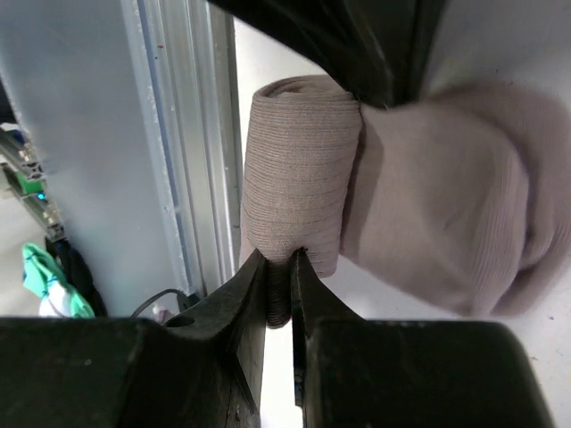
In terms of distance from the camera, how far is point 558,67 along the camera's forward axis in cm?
9.3

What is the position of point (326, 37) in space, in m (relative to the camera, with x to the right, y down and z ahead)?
(0.009, -0.044, 0.088)

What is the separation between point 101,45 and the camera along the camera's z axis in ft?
0.870

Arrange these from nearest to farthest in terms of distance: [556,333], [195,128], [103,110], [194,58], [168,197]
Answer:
[556,333] < [194,58] < [195,128] < [168,197] < [103,110]

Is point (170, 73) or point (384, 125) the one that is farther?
point (170, 73)

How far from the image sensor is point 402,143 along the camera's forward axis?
0.116m

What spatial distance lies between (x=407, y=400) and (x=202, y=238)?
0.827 feet

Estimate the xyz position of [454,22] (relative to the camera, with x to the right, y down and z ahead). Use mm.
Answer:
(49, -58, 105)

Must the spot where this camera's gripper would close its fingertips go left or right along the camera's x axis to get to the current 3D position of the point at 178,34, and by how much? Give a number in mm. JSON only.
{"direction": "left", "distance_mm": 59}

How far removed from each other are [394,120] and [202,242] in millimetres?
196

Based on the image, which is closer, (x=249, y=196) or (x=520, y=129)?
(x=520, y=129)

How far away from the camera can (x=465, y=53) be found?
0.107 meters

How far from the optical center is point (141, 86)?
0.799 ft

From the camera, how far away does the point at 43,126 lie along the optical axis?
18.48 inches

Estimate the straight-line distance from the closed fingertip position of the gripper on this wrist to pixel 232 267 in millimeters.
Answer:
113

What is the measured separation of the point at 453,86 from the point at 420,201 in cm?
3.8

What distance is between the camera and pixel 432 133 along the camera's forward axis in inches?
4.27

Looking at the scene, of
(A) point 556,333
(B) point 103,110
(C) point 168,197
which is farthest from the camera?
(B) point 103,110

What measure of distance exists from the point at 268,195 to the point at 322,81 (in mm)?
47

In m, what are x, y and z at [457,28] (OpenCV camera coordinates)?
(0.050, -0.056, 0.106)

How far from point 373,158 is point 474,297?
5.8cm

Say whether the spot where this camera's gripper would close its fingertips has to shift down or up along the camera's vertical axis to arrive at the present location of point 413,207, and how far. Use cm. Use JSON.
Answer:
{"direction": "up", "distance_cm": 2.0}

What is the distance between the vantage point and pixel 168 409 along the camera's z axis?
0.043m

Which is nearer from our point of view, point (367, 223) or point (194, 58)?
point (367, 223)

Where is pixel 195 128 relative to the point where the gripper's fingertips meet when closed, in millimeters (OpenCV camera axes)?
(-56, -71, 71)

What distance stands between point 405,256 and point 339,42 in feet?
0.257

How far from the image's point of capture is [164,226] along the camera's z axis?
11.92 inches
